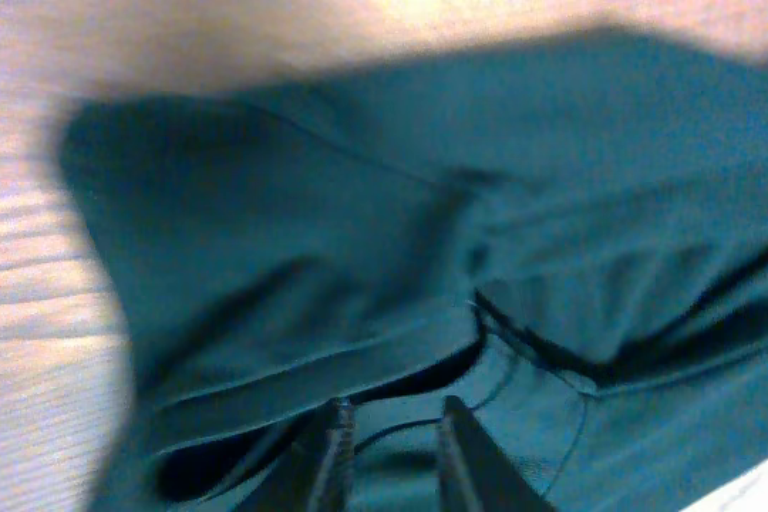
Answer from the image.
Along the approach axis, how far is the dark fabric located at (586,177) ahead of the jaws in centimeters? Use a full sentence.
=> The axial distance from the jaws to the dark fabric located at (586,177) is 15.3 cm.
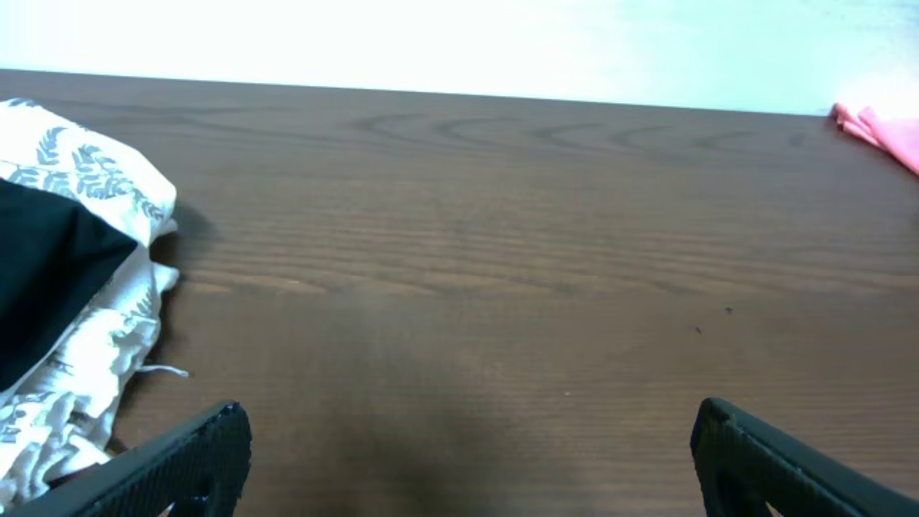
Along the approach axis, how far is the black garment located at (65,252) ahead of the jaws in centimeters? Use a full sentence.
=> The axial distance from the jaws to the black garment is 12.1 cm.
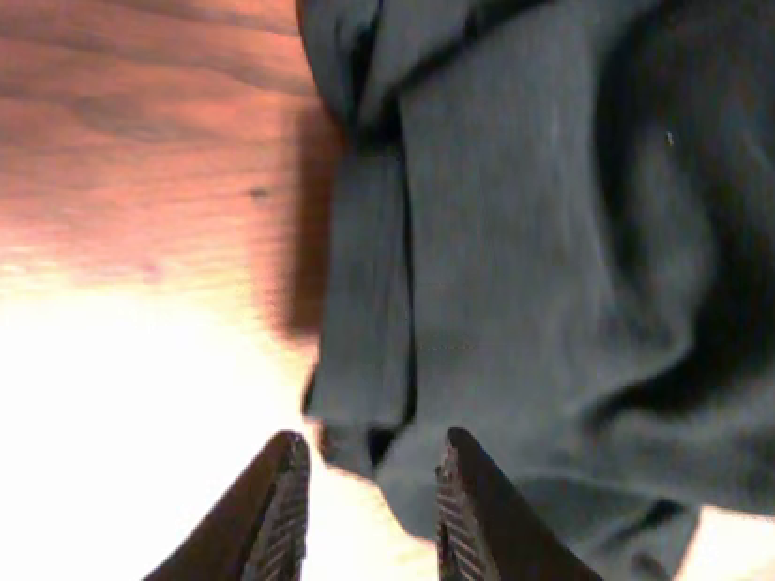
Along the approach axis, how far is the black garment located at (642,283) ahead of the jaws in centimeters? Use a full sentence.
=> The axial distance from the jaws to the black garment is 10.1 cm.
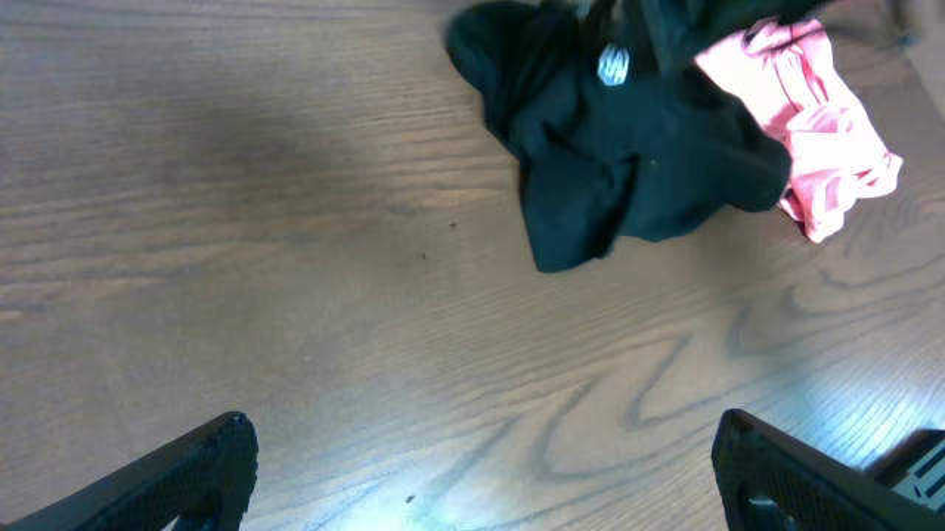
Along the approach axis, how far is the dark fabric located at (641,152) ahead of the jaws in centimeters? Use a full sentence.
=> The axial distance from the jaws to the dark fabric located at (641,152) is 35.3 cm.
